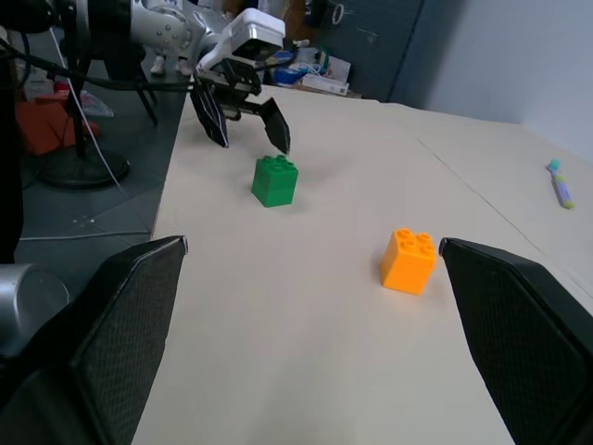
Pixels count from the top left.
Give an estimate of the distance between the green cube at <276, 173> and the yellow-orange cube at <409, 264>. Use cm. 14.2
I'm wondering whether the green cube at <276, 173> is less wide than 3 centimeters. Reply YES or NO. NO
